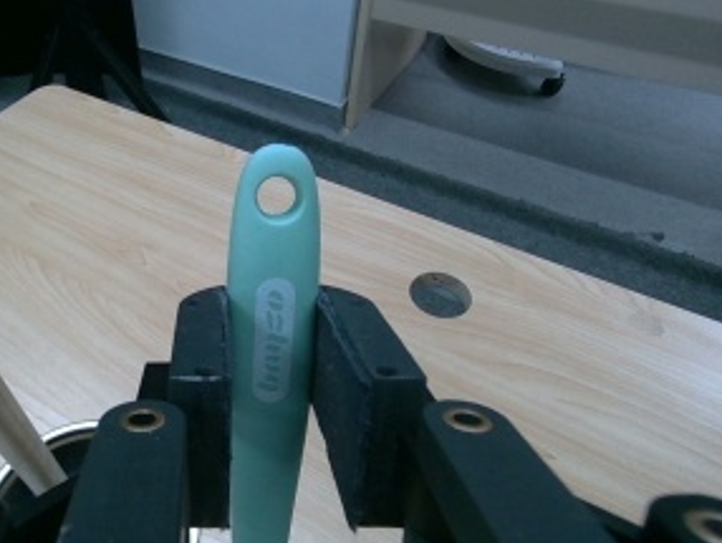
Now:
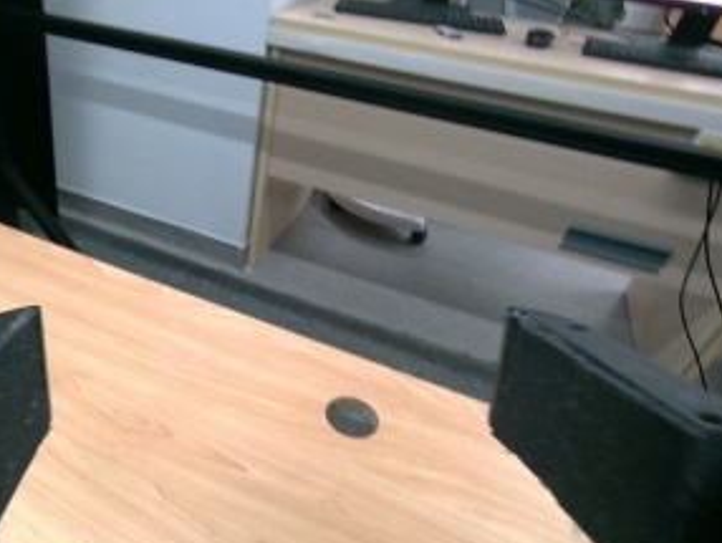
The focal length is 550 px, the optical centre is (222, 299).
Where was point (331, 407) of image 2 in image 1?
[418, 284]
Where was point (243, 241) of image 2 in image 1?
[341, 98]
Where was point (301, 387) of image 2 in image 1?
[386, 261]
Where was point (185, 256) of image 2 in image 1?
[277, 119]
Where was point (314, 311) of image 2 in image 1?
[417, 177]
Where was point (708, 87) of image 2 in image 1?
out of view
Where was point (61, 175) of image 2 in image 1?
[143, 33]
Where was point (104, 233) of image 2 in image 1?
[192, 97]
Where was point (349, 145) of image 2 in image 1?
out of view
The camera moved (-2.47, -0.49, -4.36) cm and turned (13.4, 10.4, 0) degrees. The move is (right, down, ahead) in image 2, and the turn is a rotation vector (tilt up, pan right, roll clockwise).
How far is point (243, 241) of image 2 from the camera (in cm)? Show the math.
Match in image 1: (341, 98)
Lens distortion: small
With the camera's turn undone = (341, 98) rotated by (-13.4, -10.4, 0) degrees = (235, 238)
Parallax in x = 235 - 243 = -8 px, too small to triangulate
Depth ≈ 172.7 cm
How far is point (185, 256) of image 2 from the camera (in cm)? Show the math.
Match in image 1: (277, 119)
Lens distortion: small
With the camera's turn undone = (277, 119) rotated by (-13.4, -10.4, 0) degrees = (176, 254)
Parallax in x = 176 - 185 = -9 px, too small to triangulate
Depth ≈ 182.3 cm
